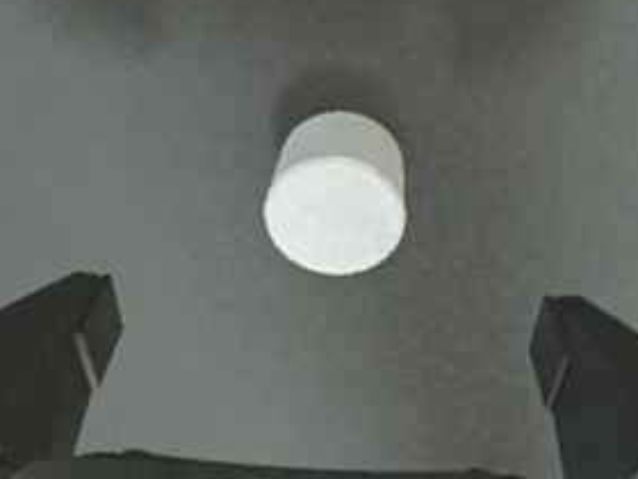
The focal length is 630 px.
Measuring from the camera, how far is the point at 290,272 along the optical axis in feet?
0.624

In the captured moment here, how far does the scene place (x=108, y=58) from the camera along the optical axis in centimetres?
15.5

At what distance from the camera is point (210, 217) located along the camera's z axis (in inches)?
7.14

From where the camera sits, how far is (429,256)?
0.182m

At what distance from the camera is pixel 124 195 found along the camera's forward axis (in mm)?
180

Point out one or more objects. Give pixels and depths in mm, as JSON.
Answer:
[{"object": "cylinder", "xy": [338, 195], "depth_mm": 142}]

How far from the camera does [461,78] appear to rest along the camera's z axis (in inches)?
5.88
